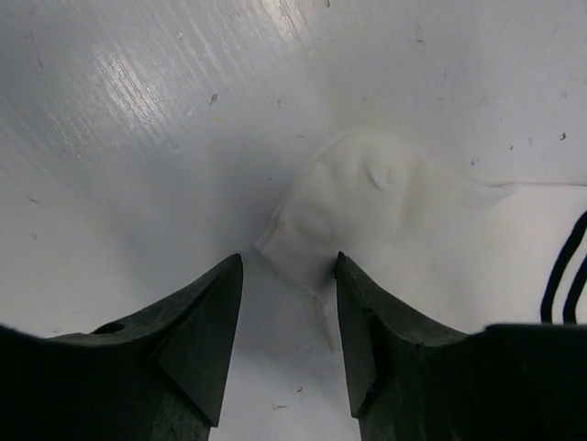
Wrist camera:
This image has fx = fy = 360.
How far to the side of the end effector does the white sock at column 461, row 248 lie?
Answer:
7.8 cm to the right, more or less.
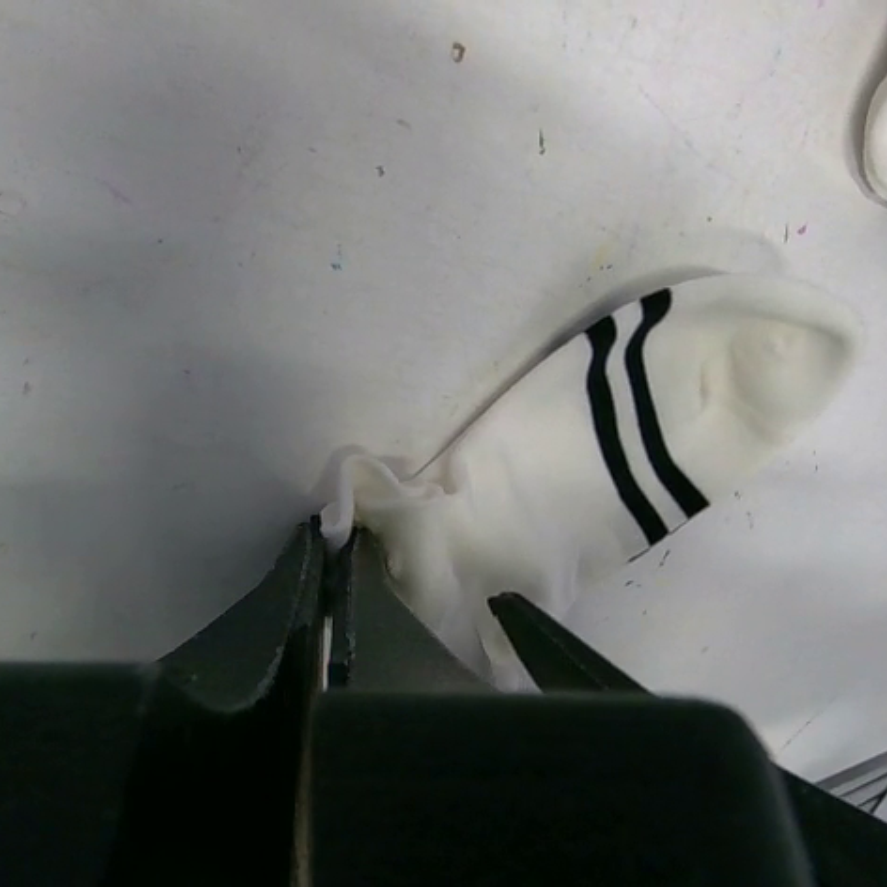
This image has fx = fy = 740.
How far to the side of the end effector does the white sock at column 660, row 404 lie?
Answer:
7.9 cm to the right, more or less.
